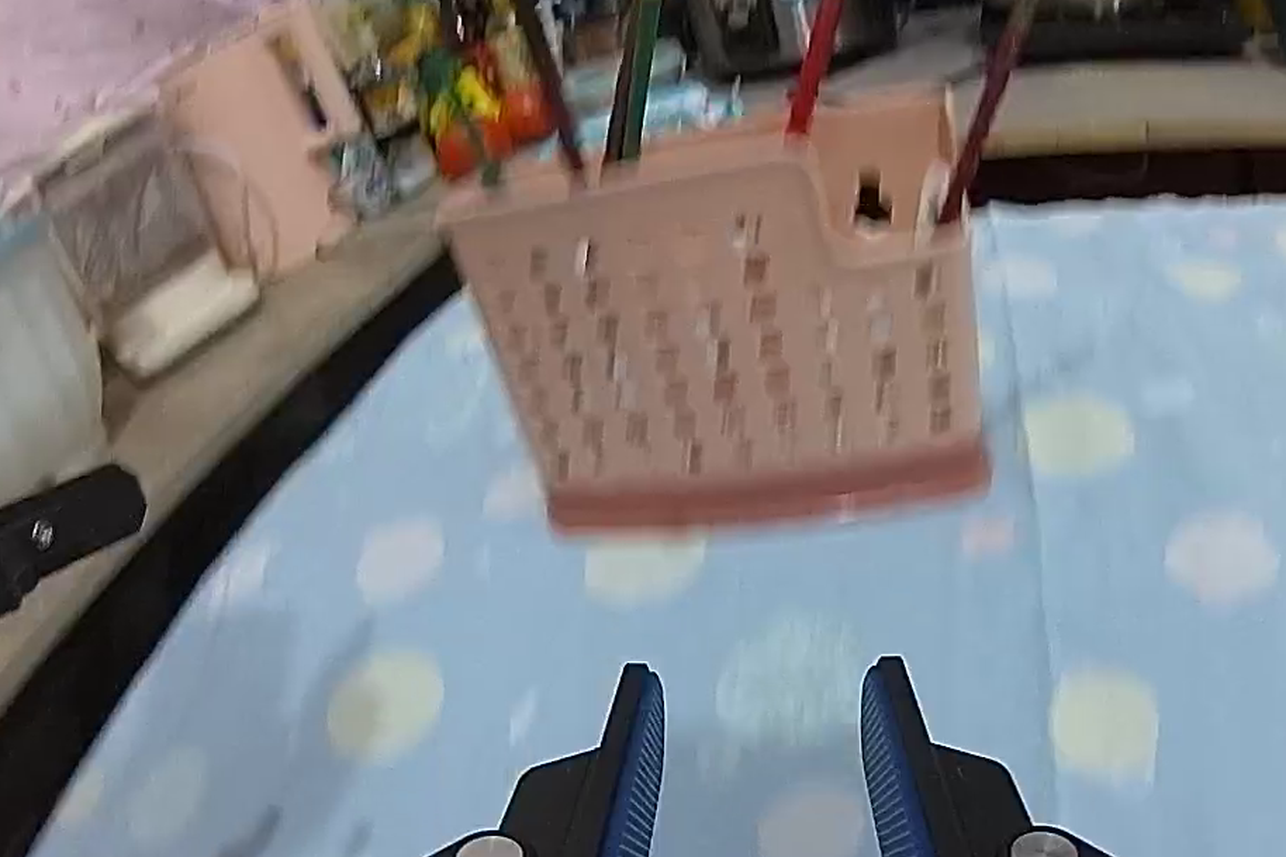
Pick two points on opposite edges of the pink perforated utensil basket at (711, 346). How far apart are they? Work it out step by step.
Physical size ≈ 17.9 cm
Edge pixels: (500, 369), (971, 286)
Apparent size = sqrt((971 - 500)^2 + (369 - 286)^2) = 478 px
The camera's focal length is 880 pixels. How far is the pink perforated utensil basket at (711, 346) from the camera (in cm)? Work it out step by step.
Distance from the camera = focal length * physical size / apparent size = 880 * 17.9 / 478 = 33.0 cm
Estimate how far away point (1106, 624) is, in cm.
26.5
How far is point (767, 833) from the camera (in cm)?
23.6
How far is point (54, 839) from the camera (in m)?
0.28
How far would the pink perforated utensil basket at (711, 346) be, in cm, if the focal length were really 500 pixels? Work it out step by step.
Distance from the camera = focal length * physical size / apparent size = 500 * 17.9 / 478 = 18.7 cm
